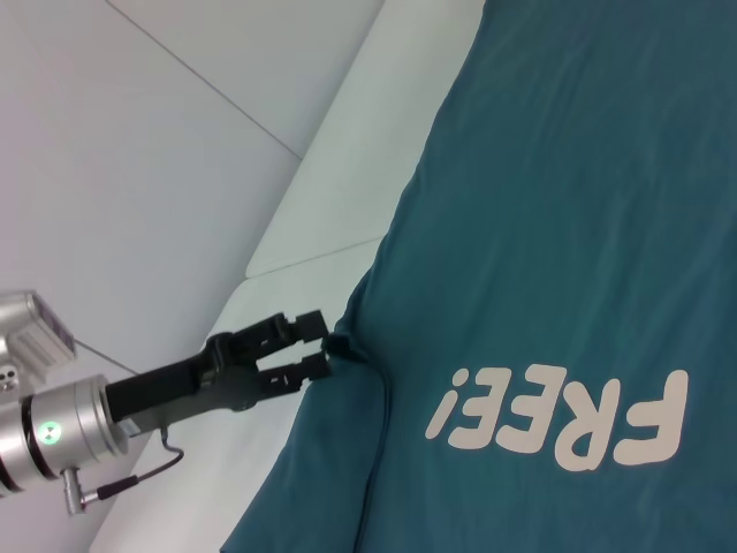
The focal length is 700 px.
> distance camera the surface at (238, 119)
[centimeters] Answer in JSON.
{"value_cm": 98.5}
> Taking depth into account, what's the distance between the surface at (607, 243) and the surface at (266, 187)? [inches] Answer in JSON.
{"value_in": 26.1}
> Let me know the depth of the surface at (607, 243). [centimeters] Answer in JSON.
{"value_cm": 42.0}
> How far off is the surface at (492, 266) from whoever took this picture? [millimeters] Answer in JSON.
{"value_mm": 496}
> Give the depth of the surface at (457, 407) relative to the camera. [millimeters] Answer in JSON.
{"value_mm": 440}
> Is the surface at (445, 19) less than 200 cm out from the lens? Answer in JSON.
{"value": true}
